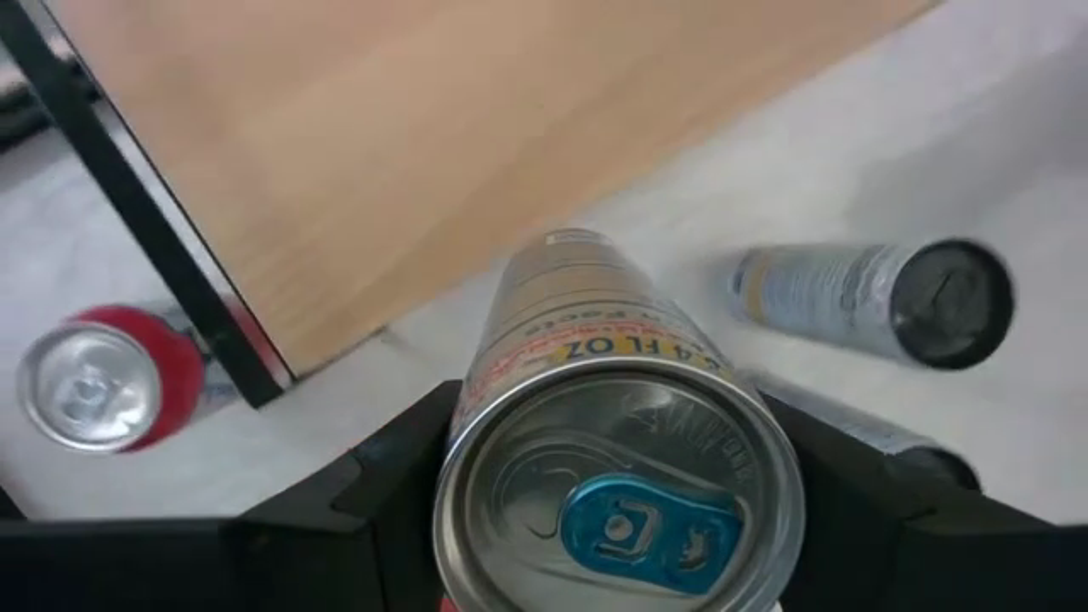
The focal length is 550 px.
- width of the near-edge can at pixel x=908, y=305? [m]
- Approx. 0.047 m
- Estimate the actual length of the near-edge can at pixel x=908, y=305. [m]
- Approx. 0.156 m
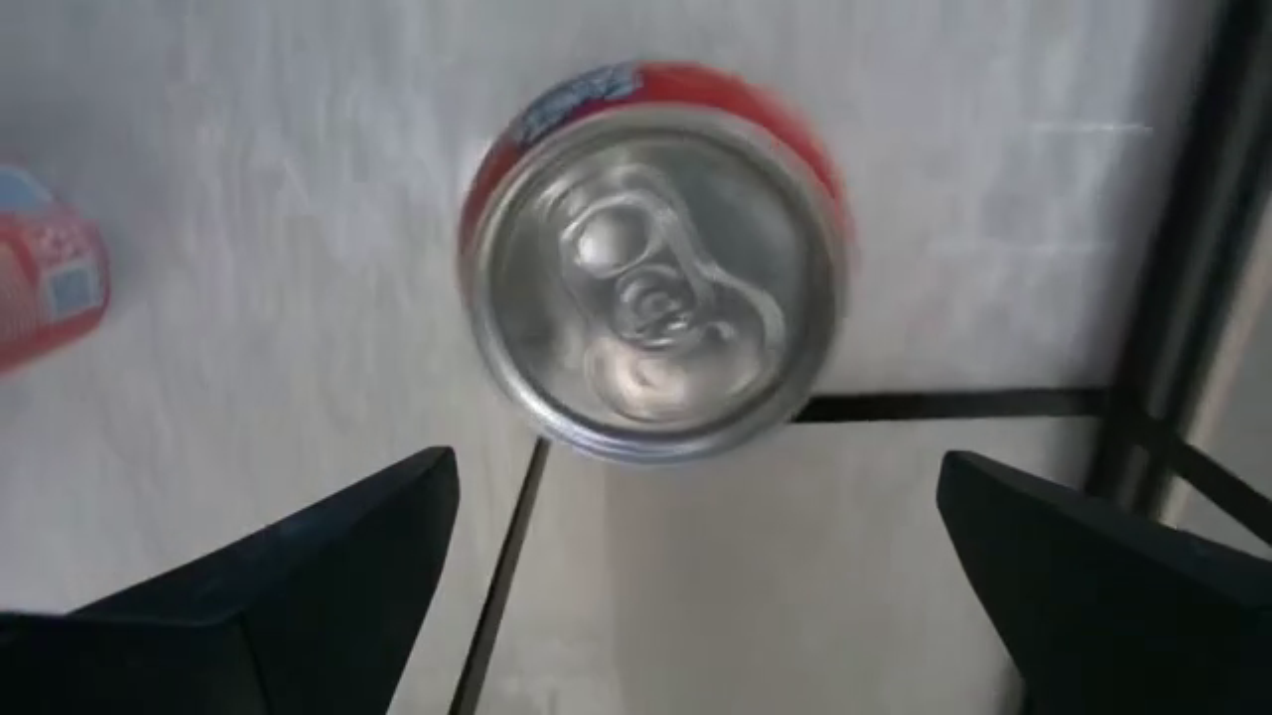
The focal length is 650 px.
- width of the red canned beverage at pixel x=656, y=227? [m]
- Approx. 0.060 m
